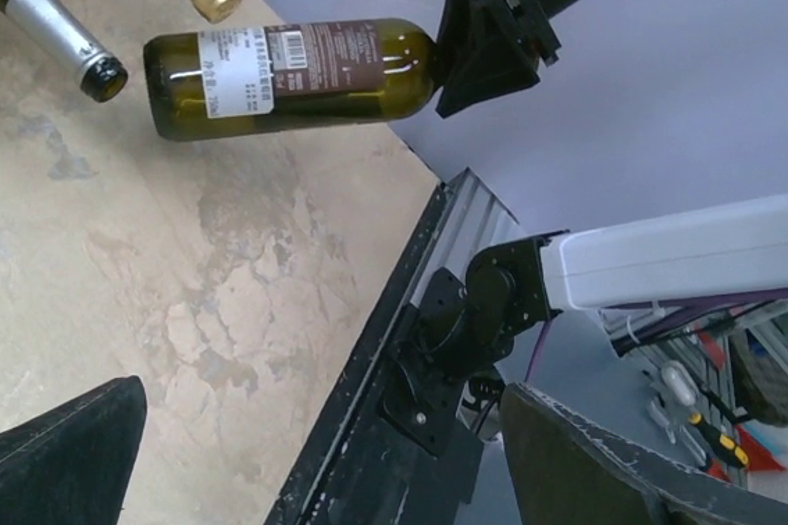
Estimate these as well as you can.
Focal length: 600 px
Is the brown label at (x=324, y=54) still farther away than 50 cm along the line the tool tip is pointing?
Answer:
No.
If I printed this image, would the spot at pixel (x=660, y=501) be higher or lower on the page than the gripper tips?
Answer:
Lower.
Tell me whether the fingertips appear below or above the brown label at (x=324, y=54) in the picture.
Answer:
Below.
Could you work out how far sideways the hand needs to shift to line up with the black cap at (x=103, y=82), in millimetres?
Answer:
Left 138 mm.
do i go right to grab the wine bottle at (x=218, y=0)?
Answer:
No.
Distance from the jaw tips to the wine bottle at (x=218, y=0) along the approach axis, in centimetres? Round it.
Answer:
Approximately 30 cm.
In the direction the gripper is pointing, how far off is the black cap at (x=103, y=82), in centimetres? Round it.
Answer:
Approximately 25 cm.
